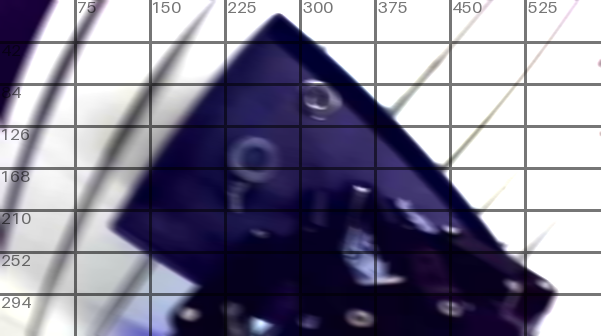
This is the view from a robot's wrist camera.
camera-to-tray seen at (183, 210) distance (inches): 6.9
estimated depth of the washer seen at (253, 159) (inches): 6.6
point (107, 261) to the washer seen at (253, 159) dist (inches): 4.7
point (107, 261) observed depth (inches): 7.6
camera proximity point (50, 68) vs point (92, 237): point (50, 68)
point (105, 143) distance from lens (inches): 6.4
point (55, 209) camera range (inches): 6.9
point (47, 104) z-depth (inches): 6.1
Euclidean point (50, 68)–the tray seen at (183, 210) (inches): 4.2
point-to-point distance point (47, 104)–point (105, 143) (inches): 1.8
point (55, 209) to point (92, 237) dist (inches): 1.2
